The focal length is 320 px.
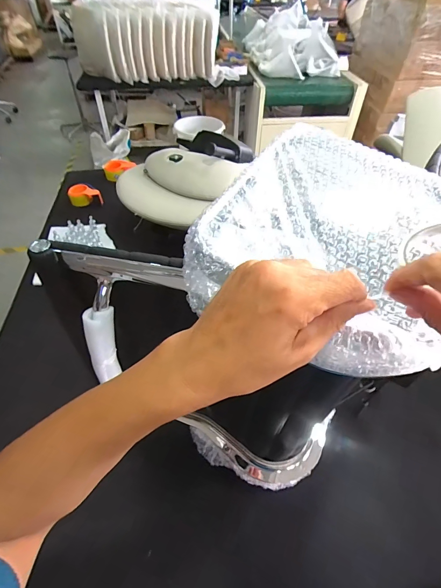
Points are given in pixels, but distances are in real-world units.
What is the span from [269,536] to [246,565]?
6.3 cm

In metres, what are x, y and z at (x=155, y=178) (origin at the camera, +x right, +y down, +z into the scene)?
(-0.225, -0.398, 1.092)

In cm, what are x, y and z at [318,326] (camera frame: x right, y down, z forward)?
(6.9, 2.3, 22.3)

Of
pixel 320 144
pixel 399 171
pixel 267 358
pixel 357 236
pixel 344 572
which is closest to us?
pixel 267 358

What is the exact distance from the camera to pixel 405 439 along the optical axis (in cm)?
71.6

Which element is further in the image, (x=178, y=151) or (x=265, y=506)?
(x=178, y=151)

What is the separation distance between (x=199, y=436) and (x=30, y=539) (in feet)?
1.467

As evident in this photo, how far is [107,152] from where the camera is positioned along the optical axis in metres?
2.570

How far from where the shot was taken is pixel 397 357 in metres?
0.244

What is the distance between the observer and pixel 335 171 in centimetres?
40.5

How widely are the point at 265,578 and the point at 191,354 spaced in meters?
0.599

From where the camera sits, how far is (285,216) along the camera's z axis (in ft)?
1.145

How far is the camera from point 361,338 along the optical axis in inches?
9.55

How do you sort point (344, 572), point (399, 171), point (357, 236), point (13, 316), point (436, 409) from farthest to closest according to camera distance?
point (13, 316)
point (436, 409)
point (344, 572)
point (399, 171)
point (357, 236)

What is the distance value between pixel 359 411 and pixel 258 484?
0.924 ft

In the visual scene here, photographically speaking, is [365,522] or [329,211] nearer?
[329,211]

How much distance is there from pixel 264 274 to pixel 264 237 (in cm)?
12.7

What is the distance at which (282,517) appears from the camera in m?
0.625

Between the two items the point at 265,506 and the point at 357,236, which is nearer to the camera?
the point at 357,236

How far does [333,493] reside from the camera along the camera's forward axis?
2.143ft

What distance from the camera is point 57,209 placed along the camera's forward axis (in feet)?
4.082

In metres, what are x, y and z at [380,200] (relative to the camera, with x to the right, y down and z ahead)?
(0.184, -0.107, 0.365)

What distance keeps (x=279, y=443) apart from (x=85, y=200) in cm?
118.8
